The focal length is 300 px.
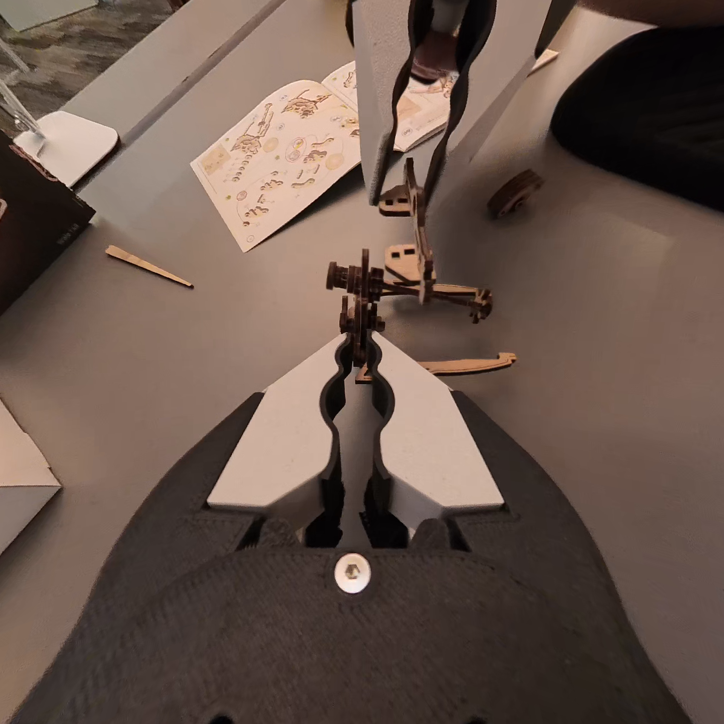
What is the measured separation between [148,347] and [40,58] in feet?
13.372

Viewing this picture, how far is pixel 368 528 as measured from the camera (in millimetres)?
149

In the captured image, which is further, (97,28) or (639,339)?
(97,28)

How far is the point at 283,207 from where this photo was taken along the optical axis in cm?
23.9

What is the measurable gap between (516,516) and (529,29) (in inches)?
6.31

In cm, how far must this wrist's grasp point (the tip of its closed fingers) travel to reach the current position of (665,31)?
30.4

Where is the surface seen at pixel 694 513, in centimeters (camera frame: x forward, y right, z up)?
(12.9, 14.1, -6.4)

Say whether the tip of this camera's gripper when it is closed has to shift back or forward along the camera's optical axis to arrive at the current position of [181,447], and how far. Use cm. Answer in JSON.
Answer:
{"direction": "forward", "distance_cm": 3.1}

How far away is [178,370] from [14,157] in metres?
0.210

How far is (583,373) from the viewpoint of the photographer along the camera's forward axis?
158 mm

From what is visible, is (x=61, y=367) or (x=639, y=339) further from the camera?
(x=61, y=367)

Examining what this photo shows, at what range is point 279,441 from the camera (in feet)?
0.260

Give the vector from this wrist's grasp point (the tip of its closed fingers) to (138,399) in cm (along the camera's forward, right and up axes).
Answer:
(4.9, -14.8, -3.9)

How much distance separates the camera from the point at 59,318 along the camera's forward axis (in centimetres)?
24.4

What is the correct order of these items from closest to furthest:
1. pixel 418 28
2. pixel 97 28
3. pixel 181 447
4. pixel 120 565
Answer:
pixel 120 565
pixel 418 28
pixel 181 447
pixel 97 28

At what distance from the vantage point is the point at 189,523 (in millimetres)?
61

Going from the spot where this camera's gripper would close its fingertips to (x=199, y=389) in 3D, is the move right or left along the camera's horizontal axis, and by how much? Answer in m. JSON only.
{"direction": "left", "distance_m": 0.105}

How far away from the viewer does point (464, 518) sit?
6.2 cm

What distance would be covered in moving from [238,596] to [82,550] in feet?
0.651

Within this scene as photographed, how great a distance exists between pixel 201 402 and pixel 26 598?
0.135 metres

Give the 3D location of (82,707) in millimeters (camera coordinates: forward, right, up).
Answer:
(38, -35, -43)

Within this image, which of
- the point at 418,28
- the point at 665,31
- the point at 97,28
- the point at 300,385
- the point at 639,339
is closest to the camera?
the point at 300,385

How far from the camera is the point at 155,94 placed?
13.93 inches

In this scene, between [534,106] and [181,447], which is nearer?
[181,447]

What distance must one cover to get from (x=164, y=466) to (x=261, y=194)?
21.4 centimetres

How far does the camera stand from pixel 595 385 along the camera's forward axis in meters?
0.154

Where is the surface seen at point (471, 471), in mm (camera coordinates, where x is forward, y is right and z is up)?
(71, 25, -26)
